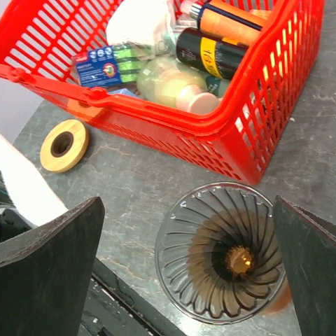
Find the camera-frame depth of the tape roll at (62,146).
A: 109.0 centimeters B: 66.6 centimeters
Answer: B: 66.6 centimeters
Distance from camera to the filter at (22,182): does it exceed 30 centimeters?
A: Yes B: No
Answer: B: No
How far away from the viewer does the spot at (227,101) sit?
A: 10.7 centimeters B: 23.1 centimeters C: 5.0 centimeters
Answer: B: 23.1 centimeters
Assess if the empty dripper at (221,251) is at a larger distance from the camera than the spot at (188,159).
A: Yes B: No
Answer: B: No
